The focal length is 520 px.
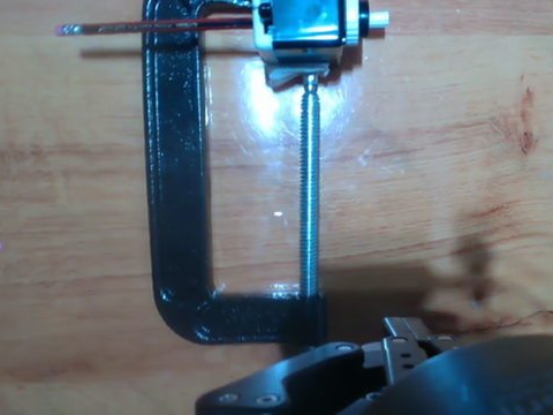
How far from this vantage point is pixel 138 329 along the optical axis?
430mm

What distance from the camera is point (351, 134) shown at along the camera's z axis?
1.344 feet

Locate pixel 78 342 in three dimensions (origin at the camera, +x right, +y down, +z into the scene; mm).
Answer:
(-158, 109, 433)

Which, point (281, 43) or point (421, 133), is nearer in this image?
point (281, 43)

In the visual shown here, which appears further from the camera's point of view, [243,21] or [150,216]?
[150,216]

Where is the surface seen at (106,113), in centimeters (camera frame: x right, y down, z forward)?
(-13.2, -7.3, 42.0)

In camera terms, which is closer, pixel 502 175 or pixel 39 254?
pixel 502 175

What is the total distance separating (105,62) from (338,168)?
0.652 feet

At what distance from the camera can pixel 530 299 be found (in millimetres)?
409

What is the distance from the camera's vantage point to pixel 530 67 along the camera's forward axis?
15.61 inches

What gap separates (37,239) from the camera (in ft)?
1.409

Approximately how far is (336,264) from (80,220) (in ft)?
0.680

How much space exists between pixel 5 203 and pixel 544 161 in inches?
16.82

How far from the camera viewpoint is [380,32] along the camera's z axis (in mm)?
402

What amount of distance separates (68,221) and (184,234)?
9.5 cm

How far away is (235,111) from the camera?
1.357ft

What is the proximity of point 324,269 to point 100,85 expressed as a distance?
0.744 ft

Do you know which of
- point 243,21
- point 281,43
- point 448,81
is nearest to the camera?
point 281,43

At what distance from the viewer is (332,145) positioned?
0.411m

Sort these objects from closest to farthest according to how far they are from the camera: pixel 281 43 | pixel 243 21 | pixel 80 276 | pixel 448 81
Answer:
pixel 281 43 → pixel 243 21 → pixel 448 81 → pixel 80 276

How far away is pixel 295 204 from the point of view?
0.417m

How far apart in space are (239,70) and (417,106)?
0.143 meters

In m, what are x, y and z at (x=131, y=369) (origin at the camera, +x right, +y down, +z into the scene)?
(-0.117, 0.131, 0.433)
